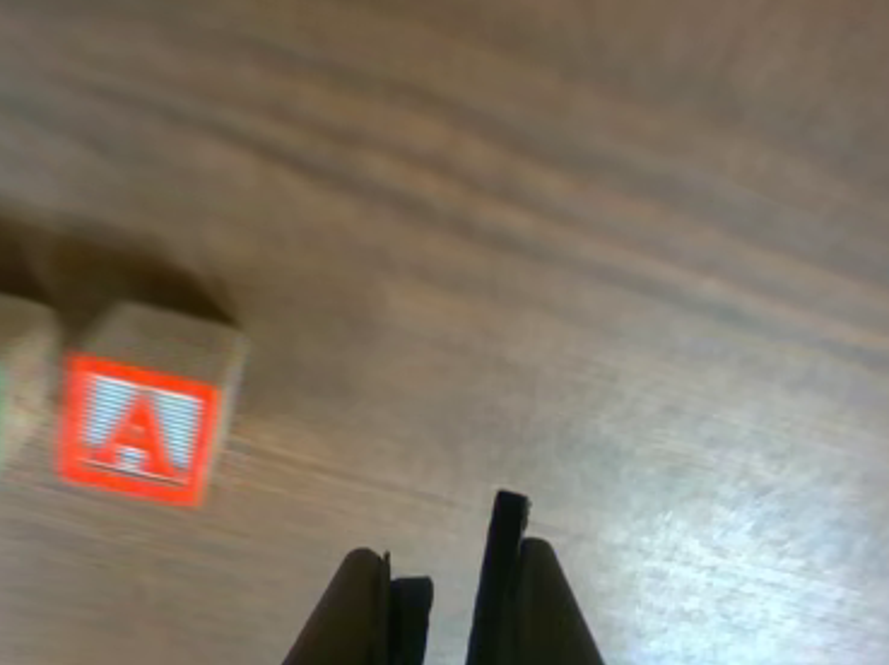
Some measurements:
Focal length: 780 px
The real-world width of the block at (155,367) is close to 1.3 in.
